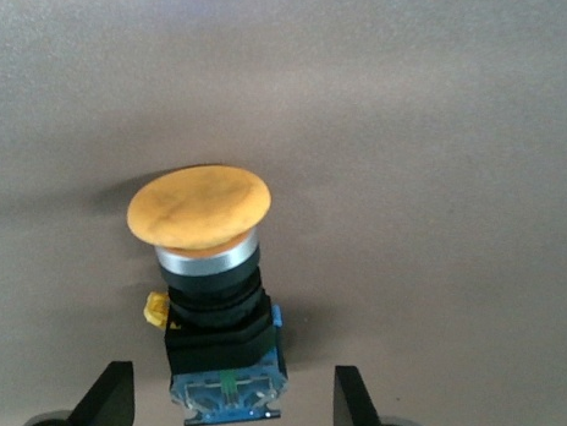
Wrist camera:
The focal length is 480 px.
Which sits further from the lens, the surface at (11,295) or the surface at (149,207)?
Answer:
the surface at (11,295)
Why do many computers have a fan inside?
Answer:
A fan moves air over the hot parts to keep them from overheating.
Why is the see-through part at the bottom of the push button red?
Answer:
It's blue, not red.
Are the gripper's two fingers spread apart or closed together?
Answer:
Spread apart.
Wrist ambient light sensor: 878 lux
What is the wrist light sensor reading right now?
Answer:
878 lux.
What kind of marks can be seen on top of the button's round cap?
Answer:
Faint dark smudges.
